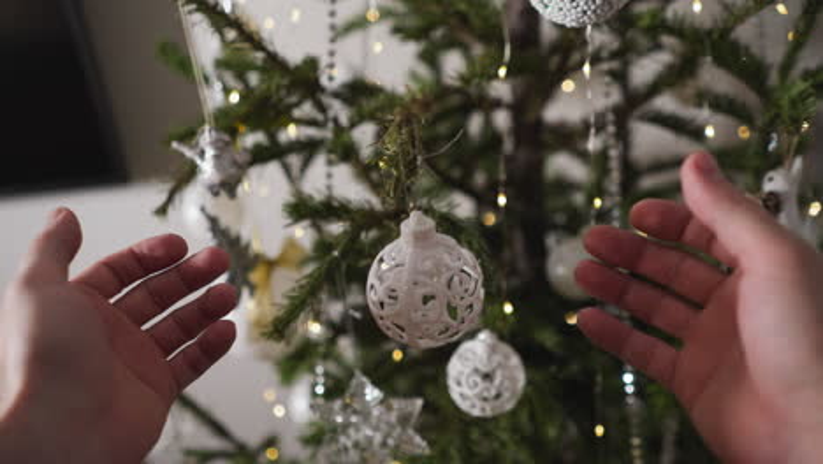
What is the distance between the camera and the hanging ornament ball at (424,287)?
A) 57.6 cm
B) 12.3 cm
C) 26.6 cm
A) 57.6 cm

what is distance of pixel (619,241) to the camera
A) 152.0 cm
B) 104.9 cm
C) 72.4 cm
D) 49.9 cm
C) 72.4 cm

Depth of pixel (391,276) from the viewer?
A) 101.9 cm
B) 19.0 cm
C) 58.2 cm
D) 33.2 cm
C) 58.2 cm

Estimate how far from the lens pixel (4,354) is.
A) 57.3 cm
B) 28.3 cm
A) 57.3 cm

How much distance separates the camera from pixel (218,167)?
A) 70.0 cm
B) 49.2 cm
A) 70.0 cm

